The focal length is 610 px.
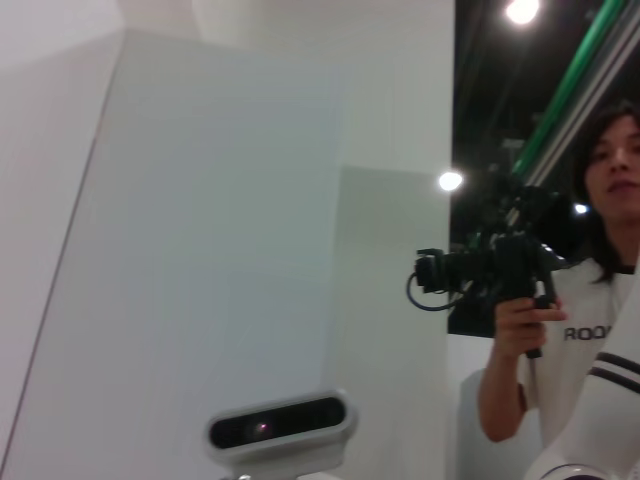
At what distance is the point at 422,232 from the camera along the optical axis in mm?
2038

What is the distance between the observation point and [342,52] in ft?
7.294

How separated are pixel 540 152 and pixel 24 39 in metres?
3.563

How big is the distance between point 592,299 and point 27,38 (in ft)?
3.307

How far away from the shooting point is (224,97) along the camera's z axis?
3.419 ft

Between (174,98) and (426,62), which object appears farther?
(426,62)

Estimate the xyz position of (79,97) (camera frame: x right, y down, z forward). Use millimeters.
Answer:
(-345, -215, 908)

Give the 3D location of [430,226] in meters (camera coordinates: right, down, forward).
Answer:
(0.394, -0.055, 2.050)

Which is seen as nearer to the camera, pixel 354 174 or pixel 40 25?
pixel 40 25

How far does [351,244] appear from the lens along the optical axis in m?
1.994

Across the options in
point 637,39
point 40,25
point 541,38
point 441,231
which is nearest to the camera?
point 40,25

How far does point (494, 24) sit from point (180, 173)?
3.521 m

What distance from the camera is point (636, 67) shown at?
302.7 centimetres

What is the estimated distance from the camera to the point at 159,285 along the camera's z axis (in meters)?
0.885

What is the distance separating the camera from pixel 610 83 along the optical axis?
3.103 m

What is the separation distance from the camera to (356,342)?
1861 millimetres

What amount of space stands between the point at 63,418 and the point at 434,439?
4.047 ft

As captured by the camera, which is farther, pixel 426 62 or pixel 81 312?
pixel 426 62

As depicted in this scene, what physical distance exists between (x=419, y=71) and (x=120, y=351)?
1709mm

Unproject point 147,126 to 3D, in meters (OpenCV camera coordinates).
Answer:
(-0.269, -0.189, 0.995)

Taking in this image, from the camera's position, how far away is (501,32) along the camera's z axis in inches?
157.03

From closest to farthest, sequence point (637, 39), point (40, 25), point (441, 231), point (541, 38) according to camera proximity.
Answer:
point (40, 25) → point (441, 231) → point (637, 39) → point (541, 38)

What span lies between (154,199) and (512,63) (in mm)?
3761
